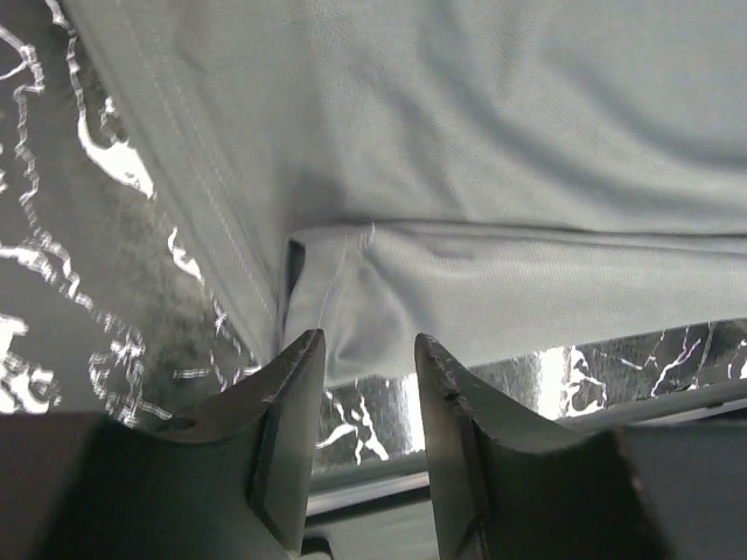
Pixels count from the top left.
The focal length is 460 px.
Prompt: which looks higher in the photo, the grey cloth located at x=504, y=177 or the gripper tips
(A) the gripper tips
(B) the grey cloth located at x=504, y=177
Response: B

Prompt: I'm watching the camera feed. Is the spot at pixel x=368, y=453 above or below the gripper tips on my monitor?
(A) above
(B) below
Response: B

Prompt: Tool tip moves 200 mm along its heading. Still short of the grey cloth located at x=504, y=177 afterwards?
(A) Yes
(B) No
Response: B

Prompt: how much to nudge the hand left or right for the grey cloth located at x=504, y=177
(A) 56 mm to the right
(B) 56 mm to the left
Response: A

